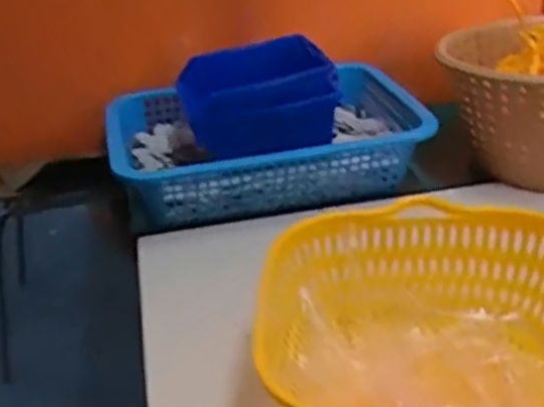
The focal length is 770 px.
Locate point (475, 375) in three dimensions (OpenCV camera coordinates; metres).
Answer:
(0.118, 0.100, 0.443)

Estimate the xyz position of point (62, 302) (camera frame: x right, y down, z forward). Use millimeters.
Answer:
(-472, 223, 1726)

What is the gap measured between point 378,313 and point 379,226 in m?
0.057

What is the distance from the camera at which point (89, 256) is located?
166.2 cm

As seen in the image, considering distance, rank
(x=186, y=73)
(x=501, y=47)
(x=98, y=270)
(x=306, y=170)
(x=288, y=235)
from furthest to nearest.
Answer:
(x=98, y=270)
(x=501, y=47)
(x=186, y=73)
(x=306, y=170)
(x=288, y=235)

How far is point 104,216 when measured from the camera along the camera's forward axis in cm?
158.4

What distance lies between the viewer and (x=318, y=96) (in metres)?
0.671

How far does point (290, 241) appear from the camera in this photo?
1.594ft

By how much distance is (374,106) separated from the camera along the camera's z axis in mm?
817

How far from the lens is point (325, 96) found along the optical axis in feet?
2.214

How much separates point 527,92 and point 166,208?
0.312 m

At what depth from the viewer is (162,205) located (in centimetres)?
64.7

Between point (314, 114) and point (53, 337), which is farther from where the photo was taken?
point (53, 337)

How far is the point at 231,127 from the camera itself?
677mm

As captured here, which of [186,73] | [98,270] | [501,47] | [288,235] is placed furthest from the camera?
[98,270]

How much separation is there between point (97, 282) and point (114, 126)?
99.4 centimetres

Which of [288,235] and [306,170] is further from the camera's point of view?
[306,170]

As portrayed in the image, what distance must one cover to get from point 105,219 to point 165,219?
96.2 cm

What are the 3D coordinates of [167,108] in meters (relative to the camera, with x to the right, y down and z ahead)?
(-0.109, -0.099, 0.799)

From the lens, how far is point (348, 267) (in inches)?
20.13

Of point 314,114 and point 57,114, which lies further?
point 57,114

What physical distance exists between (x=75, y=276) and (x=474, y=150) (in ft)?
4.003

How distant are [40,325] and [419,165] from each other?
1294 mm
